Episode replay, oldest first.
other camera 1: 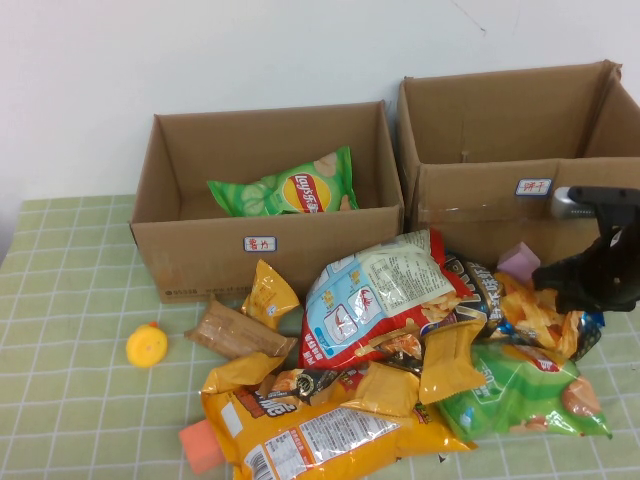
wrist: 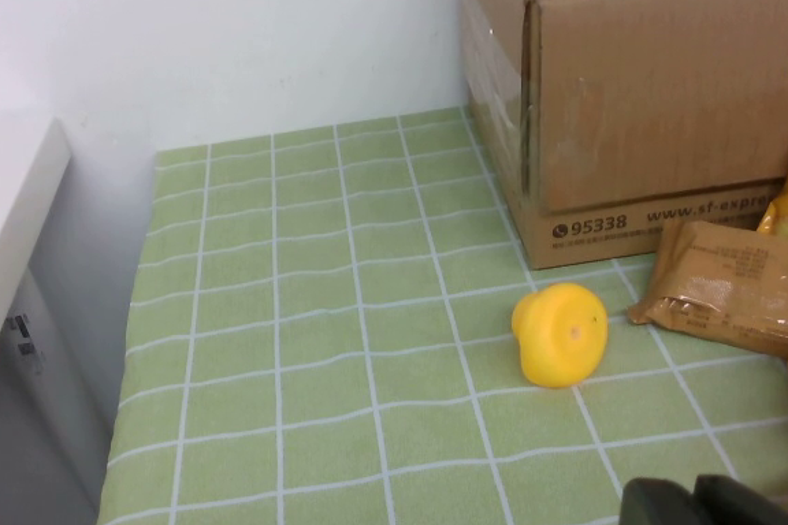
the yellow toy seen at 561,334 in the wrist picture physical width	1.6 inches.
